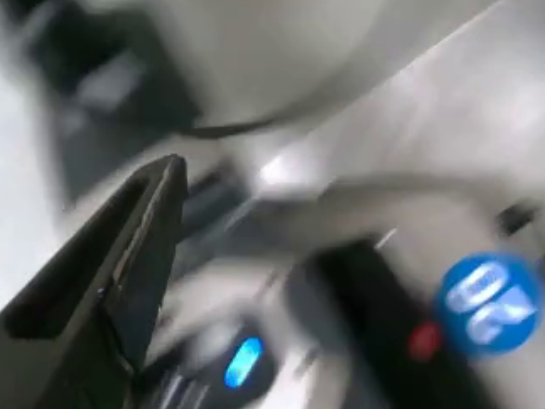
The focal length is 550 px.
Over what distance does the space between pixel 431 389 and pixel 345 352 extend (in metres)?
0.202

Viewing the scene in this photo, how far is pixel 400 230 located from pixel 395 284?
73mm

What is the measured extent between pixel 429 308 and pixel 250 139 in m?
0.449

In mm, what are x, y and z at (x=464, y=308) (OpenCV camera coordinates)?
(220, 120, 606)

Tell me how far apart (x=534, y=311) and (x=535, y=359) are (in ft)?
0.168

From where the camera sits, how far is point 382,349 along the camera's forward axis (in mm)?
616

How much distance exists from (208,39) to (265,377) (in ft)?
1.624

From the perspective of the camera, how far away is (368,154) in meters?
0.899

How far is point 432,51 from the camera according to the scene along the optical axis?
0.910m

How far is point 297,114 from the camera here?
3.037 feet

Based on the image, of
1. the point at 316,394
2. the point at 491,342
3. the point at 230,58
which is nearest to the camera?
the point at 316,394

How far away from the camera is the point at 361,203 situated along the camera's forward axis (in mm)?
721

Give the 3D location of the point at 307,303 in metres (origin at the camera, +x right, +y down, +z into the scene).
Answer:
(0.031, 0.082, 0.462)

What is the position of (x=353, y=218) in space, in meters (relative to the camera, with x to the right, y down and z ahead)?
(0.108, 0.019, 0.715)

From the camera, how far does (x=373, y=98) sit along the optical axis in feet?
3.064

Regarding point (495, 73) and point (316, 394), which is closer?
point (316, 394)

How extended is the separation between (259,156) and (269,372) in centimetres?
57.6

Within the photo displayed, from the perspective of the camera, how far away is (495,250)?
625mm

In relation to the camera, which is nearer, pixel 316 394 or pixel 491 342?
pixel 316 394

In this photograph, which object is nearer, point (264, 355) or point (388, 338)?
point (264, 355)

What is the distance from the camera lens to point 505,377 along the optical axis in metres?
0.577

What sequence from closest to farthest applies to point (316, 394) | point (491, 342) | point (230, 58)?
point (316, 394)
point (491, 342)
point (230, 58)

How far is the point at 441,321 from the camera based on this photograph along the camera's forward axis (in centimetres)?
61.5
